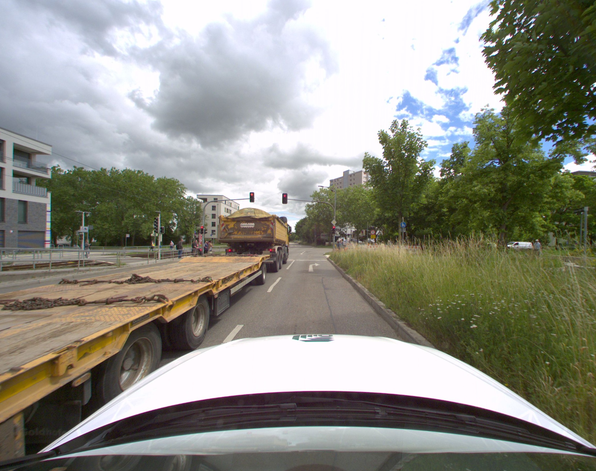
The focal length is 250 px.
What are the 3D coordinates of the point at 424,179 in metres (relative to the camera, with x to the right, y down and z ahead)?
(5.76, -2.48, 11.03)

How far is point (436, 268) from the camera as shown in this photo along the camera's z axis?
16.9ft

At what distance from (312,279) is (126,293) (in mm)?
7374

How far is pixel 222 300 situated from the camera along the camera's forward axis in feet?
15.3

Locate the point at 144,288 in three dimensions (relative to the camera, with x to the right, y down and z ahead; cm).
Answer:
(-206, 70, 343)

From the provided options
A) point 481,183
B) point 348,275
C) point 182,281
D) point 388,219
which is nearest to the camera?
point 182,281

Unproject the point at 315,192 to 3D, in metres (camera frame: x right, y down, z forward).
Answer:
(4.65, -10.71, 62.64)

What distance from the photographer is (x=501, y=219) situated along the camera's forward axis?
16.7 metres

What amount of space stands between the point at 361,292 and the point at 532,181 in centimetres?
1657

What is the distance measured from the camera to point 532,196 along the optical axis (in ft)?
52.7

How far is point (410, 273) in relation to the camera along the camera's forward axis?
18.6 feet

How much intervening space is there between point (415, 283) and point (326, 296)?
2727mm

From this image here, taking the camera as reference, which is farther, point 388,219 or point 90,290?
point 388,219

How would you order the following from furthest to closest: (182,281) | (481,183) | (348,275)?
(481,183)
(348,275)
(182,281)

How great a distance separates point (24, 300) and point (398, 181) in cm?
1277

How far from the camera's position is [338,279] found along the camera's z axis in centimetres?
985

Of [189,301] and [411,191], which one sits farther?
[411,191]

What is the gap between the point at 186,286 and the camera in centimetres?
347

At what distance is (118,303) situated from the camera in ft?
8.73

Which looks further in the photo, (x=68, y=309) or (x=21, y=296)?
(x=21, y=296)

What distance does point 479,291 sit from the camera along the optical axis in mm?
3502

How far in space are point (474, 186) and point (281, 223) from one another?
45.9ft

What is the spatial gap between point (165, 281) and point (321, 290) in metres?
4.68
